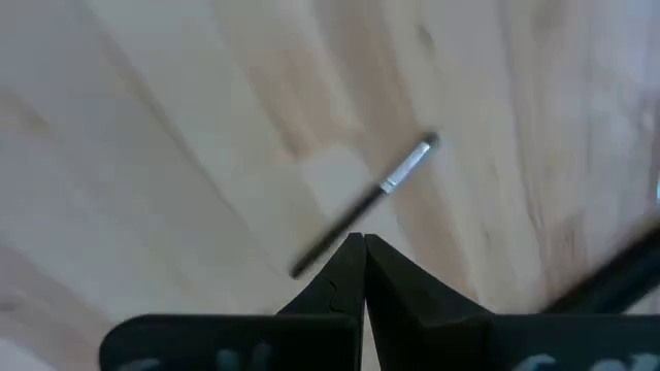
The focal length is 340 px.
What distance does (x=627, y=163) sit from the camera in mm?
312

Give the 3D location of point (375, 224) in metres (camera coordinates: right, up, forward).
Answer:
(0.031, -0.026, 0.233)

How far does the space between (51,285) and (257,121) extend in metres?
0.138

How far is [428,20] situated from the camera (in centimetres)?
19.1

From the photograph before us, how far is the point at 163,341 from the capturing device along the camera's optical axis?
0.036 meters

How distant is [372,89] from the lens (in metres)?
0.195

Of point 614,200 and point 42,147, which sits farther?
point 614,200

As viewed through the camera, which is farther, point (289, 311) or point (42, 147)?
point (42, 147)

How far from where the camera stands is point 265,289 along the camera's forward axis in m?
0.221

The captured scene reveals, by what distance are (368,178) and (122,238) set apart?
14.5 cm

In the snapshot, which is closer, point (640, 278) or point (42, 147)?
point (42, 147)

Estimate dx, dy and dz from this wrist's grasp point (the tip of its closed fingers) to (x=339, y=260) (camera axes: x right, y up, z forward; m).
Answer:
(-0.008, 0.000, -0.025)

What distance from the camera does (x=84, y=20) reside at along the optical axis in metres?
0.139

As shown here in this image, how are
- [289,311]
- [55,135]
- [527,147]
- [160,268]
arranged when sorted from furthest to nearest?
[527,147]
[160,268]
[55,135]
[289,311]

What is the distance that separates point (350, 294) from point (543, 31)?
0.244 meters

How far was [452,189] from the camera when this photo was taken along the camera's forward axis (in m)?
0.246

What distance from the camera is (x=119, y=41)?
14.5 centimetres

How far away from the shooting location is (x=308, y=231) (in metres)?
0.216

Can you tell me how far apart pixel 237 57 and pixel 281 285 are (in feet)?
0.474

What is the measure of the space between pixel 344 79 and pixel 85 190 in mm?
144

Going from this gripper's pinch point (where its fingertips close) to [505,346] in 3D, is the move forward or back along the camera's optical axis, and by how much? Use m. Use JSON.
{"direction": "back", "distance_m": 0.073}

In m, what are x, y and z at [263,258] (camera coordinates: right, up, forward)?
(-0.043, -0.045, 0.212)

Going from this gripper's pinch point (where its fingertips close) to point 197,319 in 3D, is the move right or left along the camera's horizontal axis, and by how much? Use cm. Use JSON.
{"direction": "left", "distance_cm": 2.5}

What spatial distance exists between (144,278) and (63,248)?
1.66 inches

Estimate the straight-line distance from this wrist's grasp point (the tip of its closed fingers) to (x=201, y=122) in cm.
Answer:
11.0

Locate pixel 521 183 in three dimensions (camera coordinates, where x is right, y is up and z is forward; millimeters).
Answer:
(155, 2, 271)

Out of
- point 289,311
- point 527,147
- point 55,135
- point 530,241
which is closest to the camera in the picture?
point 289,311
